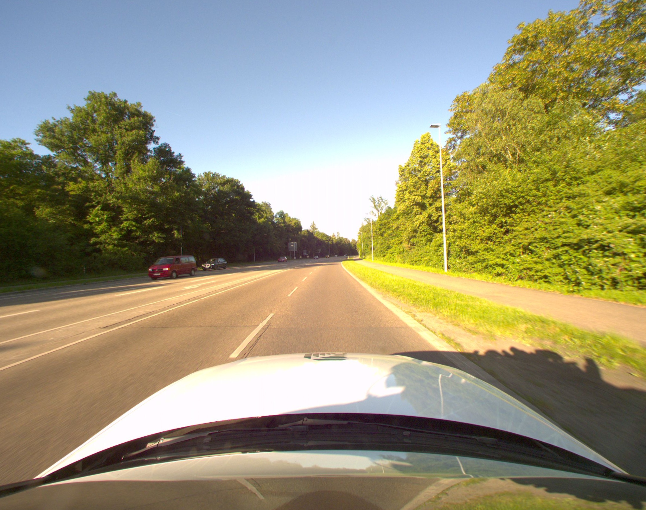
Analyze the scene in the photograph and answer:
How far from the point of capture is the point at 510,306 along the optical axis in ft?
22.5

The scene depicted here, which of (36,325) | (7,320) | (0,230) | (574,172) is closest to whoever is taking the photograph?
(36,325)

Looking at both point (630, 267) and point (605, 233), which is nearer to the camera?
point (630, 267)

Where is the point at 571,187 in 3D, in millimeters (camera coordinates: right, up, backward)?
(9736, 2614, -10314)

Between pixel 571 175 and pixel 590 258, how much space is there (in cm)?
423

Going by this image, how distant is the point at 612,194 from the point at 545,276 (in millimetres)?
3745

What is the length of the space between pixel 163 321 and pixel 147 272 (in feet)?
108

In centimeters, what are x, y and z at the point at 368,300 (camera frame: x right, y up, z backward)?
(151, -150, -883)

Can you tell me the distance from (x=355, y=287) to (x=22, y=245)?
26906 millimetres

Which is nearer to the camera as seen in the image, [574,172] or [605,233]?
[605,233]

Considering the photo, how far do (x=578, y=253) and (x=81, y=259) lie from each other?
38.8 metres

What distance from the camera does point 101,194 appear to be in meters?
31.3

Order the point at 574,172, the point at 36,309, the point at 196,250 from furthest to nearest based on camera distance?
the point at 196,250 > the point at 574,172 > the point at 36,309

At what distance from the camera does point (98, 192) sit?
31109mm

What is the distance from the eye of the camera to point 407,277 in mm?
17412

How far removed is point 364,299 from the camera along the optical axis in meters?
9.14

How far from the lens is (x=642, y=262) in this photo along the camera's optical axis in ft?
22.7

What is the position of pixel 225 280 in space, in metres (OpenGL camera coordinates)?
(-6.30, -1.66, -16.96)

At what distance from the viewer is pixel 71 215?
30.8m

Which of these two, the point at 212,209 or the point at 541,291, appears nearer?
the point at 541,291

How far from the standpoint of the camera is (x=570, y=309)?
655 cm

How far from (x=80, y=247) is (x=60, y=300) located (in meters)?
21.2

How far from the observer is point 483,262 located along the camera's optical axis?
1348 cm
